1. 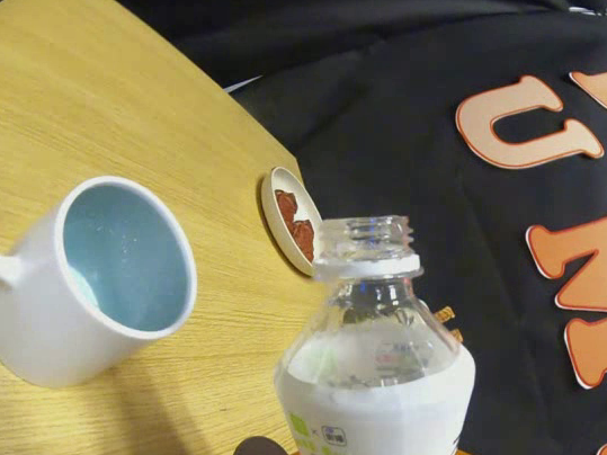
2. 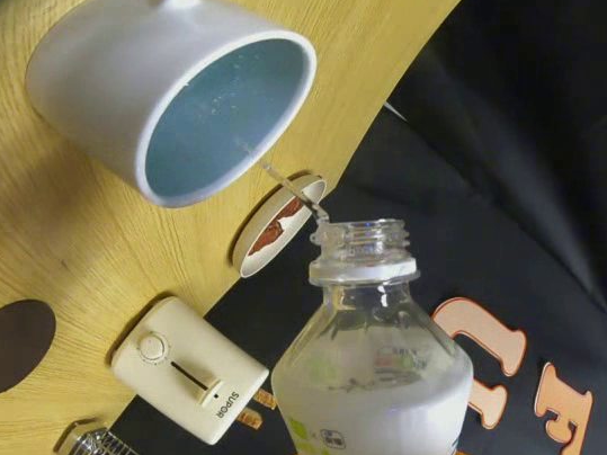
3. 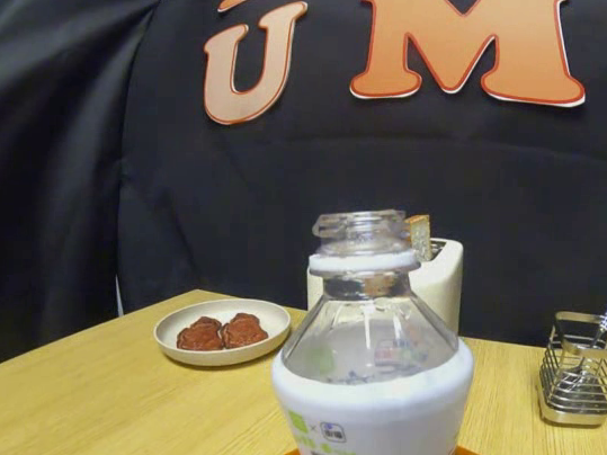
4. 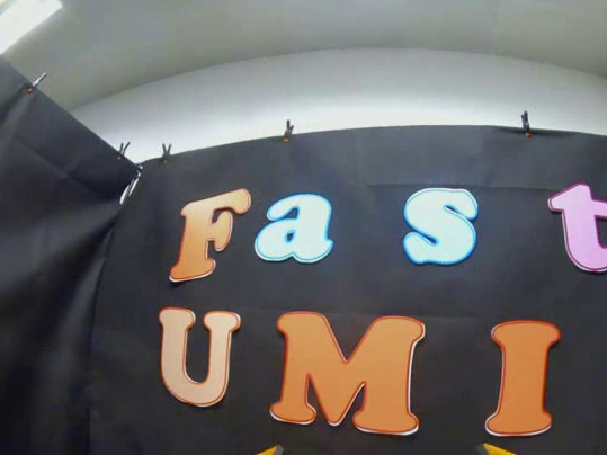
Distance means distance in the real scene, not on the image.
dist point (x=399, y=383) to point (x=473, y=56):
206.9 centimetres
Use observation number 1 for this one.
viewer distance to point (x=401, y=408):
7.3 centimetres
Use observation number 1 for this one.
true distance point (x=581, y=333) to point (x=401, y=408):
60.3 centimetres
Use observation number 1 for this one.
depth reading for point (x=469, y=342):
54.9 centimetres
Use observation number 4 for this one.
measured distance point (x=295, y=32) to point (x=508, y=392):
233.4 centimetres
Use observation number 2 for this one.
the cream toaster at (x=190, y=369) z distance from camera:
34.9 centimetres
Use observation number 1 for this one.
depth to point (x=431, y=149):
73.9 centimetres
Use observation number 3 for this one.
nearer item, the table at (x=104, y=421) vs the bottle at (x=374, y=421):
the bottle
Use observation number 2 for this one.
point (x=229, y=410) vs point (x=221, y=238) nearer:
point (x=229, y=410)
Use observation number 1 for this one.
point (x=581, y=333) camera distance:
46.2 centimetres
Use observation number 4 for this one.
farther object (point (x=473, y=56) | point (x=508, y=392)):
point (x=473, y=56)
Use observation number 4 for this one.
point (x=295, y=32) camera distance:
199.8 centimetres
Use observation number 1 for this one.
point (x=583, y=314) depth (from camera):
47.3 centimetres
